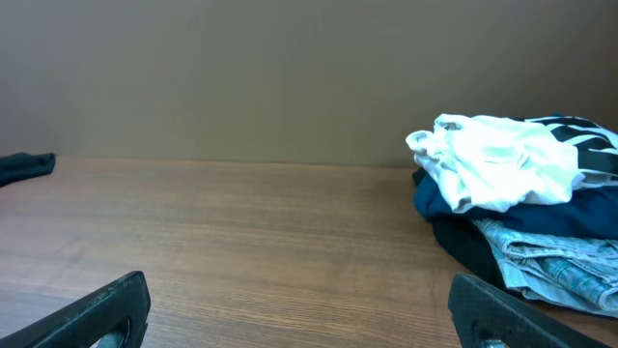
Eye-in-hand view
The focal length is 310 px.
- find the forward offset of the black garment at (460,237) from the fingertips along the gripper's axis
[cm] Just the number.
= 23.5
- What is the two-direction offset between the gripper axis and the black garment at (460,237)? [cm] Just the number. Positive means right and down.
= [18.2, 15.2]
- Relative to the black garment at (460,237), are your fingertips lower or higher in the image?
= lower
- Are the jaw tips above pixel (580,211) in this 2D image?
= no
